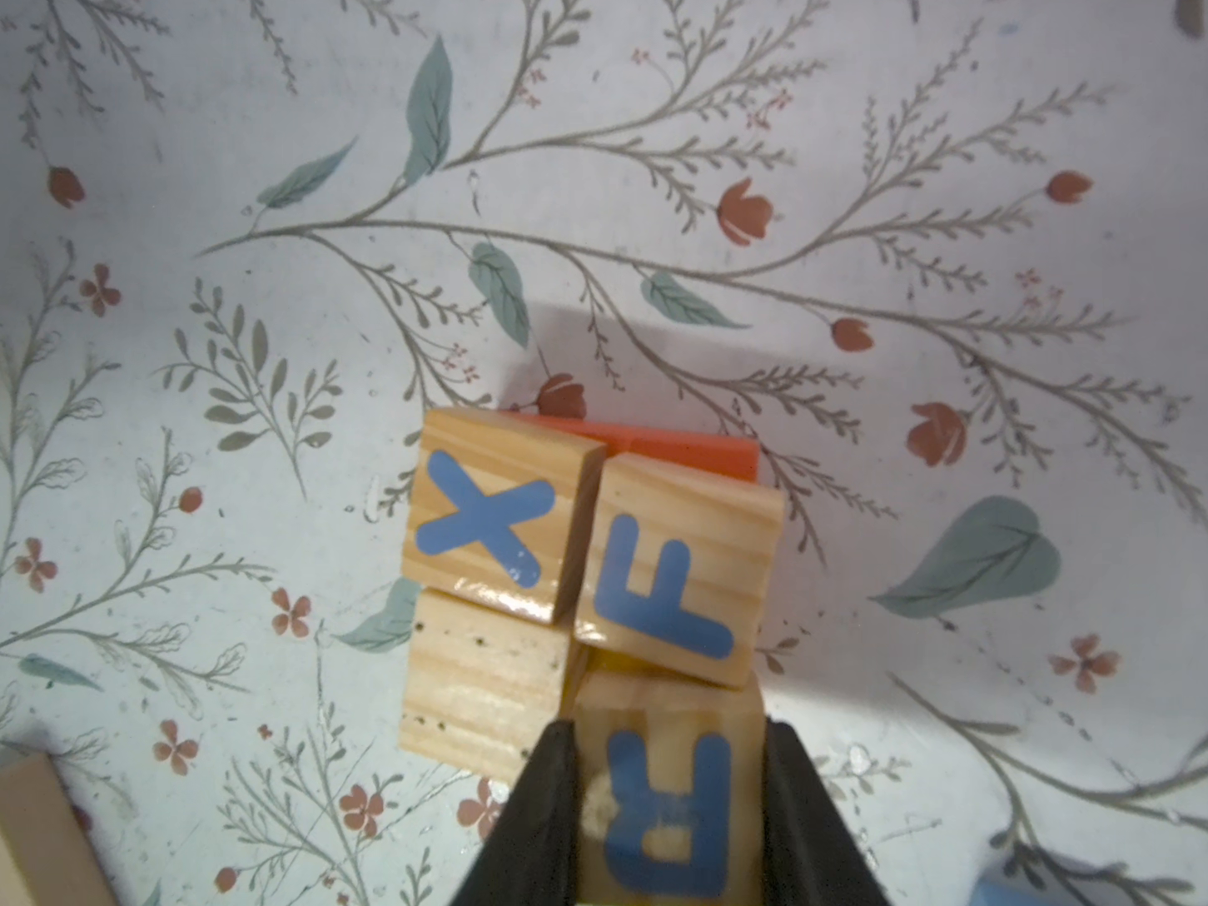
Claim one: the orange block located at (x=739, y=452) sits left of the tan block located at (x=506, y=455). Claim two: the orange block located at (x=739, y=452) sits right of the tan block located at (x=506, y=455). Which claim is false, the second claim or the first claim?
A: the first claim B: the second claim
A
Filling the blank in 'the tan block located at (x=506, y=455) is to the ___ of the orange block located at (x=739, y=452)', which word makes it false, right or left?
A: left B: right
B
